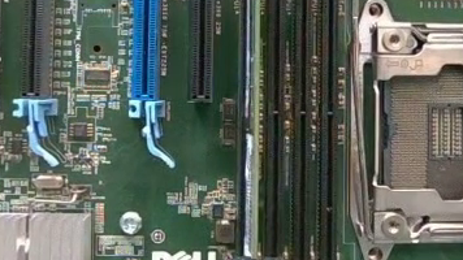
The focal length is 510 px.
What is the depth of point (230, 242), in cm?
19.5
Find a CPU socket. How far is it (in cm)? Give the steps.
Position in the image: (450, 148)
Opposite edges: (452, 25), (454, 243)
Size in the image = sqrt((454 - 452)^2 + (243 - 25)^2) = 218 px
True size ≈ 8.3 cm
Depth = focal length * true size / size in the image = 510 * 8.3 / 218 = 19.4 cm
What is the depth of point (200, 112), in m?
0.20
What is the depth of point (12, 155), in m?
0.19
